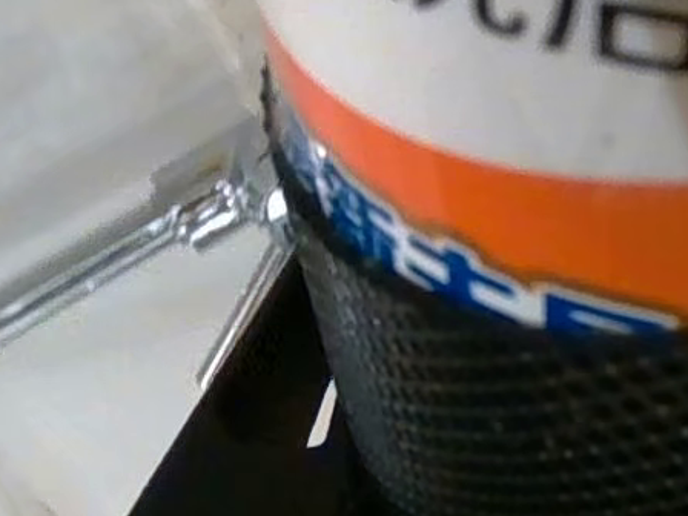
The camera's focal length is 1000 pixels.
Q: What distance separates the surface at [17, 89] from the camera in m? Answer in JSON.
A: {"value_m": 0.487}
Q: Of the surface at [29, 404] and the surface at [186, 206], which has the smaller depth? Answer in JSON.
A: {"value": "surface at [186, 206]"}
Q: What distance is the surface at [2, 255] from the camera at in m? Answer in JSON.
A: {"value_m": 0.519}
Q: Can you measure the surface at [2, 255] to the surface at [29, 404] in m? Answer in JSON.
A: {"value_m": 0.092}
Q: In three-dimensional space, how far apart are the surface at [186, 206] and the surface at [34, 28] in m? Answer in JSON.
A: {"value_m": 0.109}
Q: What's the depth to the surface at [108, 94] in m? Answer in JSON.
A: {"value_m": 0.493}
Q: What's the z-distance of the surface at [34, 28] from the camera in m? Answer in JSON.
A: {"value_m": 0.477}
